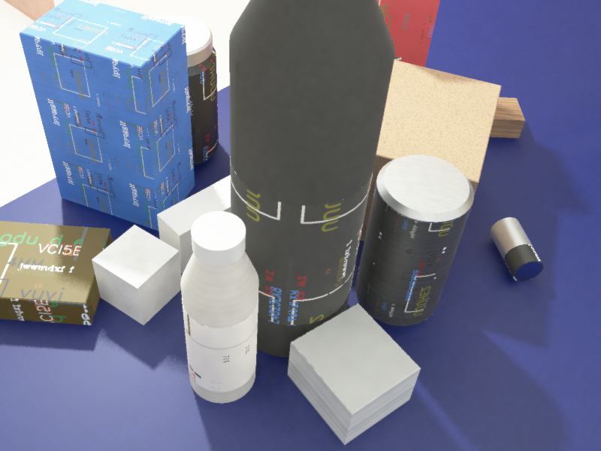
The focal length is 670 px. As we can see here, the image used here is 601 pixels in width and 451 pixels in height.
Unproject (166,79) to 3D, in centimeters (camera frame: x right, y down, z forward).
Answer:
(-9.9, -10.7, 49.6)

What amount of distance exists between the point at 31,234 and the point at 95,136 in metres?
0.091

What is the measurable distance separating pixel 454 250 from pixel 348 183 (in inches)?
5.03

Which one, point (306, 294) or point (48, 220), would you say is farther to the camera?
point (48, 220)

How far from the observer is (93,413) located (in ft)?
1.482

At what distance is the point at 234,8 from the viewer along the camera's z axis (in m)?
2.234

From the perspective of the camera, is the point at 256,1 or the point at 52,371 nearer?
the point at 256,1

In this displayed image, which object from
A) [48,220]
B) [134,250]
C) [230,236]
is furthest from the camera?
[48,220]

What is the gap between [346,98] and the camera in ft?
1.095

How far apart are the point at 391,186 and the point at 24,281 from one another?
274 millimetres

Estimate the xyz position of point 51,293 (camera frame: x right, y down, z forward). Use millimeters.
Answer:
(-179, 49, 485)

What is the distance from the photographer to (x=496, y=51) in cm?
81.2

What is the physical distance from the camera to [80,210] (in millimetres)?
582

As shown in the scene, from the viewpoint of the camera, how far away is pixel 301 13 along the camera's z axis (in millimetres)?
316

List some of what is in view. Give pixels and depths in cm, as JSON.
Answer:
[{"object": "block", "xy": [138, 273], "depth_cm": 48.1}, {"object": "bottle", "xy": [220, 309], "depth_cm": 38.9}, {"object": "box", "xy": [351, 372], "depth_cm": 43.9}]

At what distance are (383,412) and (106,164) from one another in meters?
0.285

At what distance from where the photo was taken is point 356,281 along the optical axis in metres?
0.536

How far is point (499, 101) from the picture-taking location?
2.293ft
